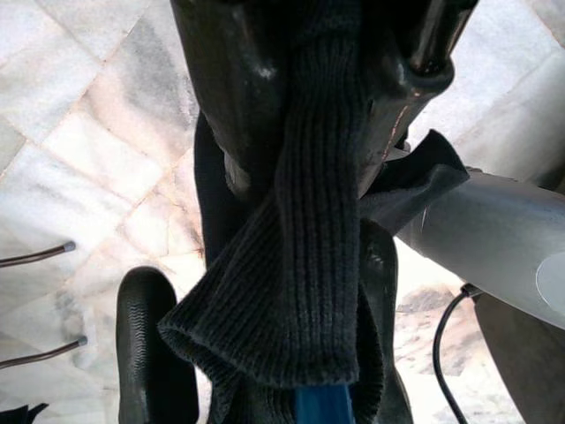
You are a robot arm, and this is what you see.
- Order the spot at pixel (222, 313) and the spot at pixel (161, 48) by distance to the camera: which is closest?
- the spot at pixel (222, 313)
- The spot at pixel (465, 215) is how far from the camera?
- approximately 24.3 centimeters
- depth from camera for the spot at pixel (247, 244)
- approximately 6.3 centimeters
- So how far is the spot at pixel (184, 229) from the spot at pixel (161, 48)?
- approximately 44.3 centimeters
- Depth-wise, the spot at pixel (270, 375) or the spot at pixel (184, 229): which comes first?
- the spot at pixel (270, 375)
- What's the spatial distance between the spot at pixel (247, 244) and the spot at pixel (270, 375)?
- approximately 2.2 centimeters
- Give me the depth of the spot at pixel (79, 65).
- approximately 73.9 centimeters
